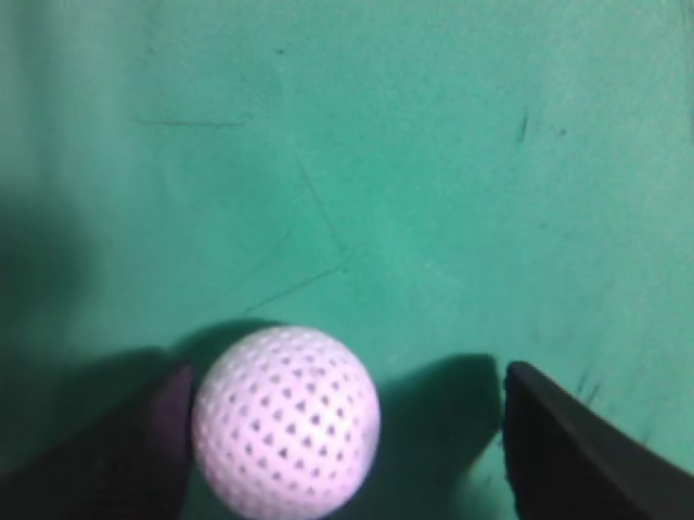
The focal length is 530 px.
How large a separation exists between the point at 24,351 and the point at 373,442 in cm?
10.2

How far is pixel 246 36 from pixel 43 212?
0.072 m

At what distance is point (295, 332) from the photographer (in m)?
0.121

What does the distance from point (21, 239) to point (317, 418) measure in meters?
0.098

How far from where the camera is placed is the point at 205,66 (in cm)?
13.4

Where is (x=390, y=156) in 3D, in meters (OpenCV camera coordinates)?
(0.010, -0.021, 0.132)

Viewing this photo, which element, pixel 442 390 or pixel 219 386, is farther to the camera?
pixel 442 390

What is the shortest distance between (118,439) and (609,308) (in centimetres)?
11.0

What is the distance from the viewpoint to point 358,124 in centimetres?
13.2

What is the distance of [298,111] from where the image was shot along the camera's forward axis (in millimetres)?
133

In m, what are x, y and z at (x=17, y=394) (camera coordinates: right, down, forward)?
(-0.093, 0.043, 0.151)

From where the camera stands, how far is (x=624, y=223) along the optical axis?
12.8 centimetres

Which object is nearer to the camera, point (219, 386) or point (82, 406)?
point (219, 386)

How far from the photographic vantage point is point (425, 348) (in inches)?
5.37

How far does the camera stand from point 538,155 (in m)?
0.128

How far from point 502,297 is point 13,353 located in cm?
13.4

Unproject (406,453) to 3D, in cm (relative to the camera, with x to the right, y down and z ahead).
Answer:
(1.5, 5.6, 14.0)

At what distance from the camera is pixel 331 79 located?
131 millimetres

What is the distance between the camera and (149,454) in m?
0.092

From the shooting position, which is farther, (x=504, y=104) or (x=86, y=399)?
(x=86, y=399)
